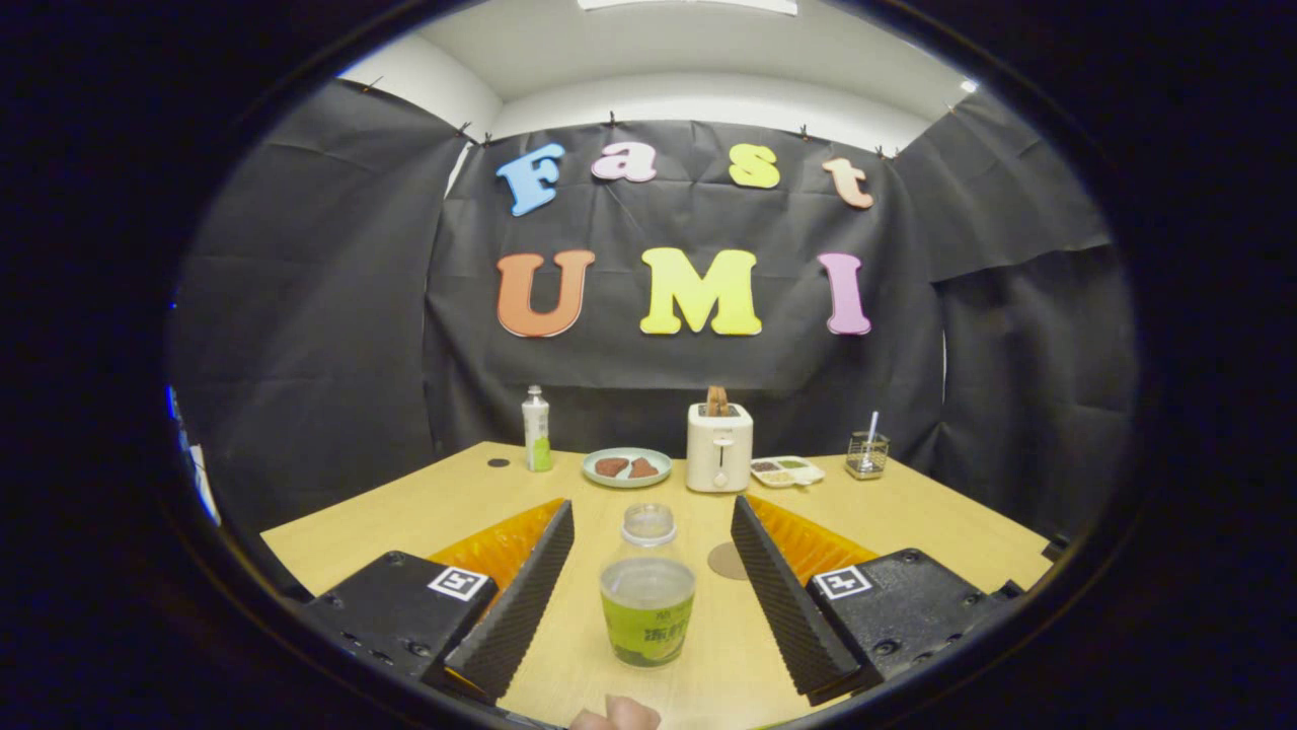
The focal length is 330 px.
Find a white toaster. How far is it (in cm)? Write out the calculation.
Location: (717, 454)
Edge pixels: (687, 448), (751, 448)
Span in pixels = 751 - 687 = 64 px
Physical span ≈ 11.6 cm
Depth = focal length × physical span / span in pixels = 330 × 11.6 / 64 = 59.8 cm
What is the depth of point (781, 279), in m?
0.846
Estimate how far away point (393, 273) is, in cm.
63.0
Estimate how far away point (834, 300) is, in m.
0.832
